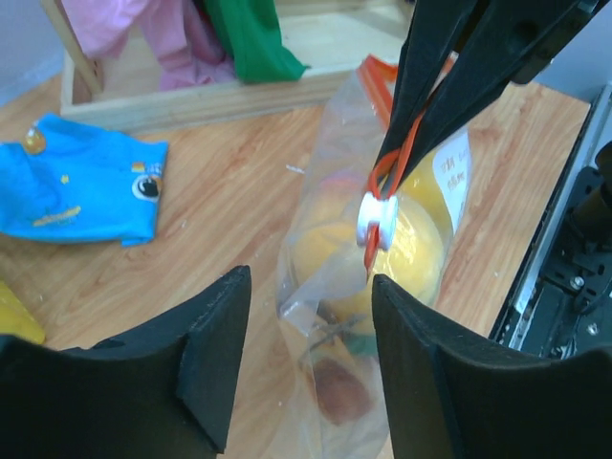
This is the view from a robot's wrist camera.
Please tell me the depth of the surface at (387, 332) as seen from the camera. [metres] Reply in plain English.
The distance between the camera and the surface at (387, 332) comes out to 0.118 meters.
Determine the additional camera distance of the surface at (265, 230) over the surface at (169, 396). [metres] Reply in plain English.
The surface at (265, 230) is more remote from the camera than the surface at (169, 396) by 0.376 meters.
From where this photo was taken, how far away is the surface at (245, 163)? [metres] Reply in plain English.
The surface at (245, 163) appears at a camera distance of 0.496 meters.
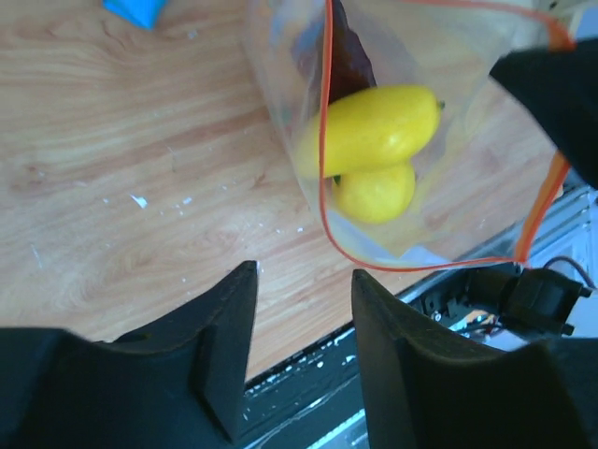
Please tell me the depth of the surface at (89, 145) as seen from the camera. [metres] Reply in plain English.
The distance between the camera and the surface at (89, 145) comes out to 0.310 meters.
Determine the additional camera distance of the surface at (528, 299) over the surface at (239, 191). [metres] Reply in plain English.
The surface at (528, 299) is more remote from the camera than the surface at (239, 191) by 0.059 meters.
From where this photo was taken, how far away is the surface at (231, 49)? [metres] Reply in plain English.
The surface at (231, 49) appears at a camera distance of 0.349 meters.
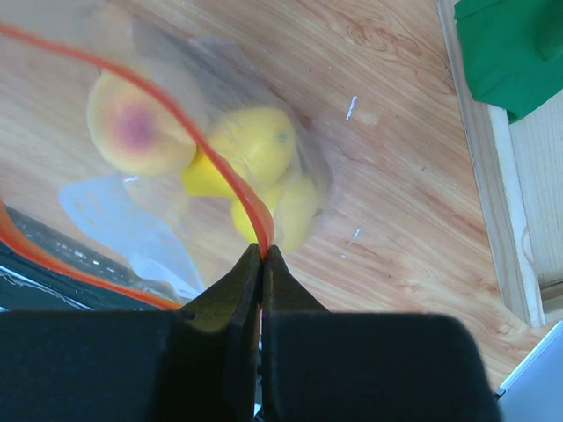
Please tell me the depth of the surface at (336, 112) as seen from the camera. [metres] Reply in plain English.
The distance between the camera and the surface at (336, 112) comes out to 0.370 meters.
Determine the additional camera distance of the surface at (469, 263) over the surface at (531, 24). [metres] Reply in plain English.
The surface at (469, 263) is more remote from the camera than the surface at (531, 24) by 0.202 meters.
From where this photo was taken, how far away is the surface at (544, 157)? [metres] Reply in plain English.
The surface at (544, 157) appears at a camera distance of 0.377 meters.
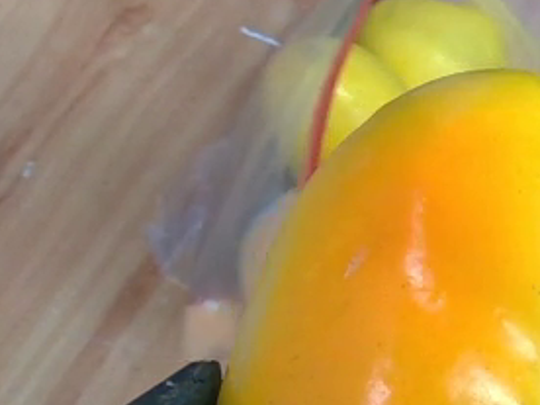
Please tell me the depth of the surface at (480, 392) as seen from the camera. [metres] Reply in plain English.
The distance between the camera and the surface at (480, 392) comes out to 0.105 meters.
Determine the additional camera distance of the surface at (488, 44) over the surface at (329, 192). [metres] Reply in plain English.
The surface at (488, 44) is more remote from the camera than the surface at (329, 192) by 0.240 meters.
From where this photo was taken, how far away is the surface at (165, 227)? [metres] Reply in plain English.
The surface at (165, 227) appears at a camera distance of 0.447 meters.
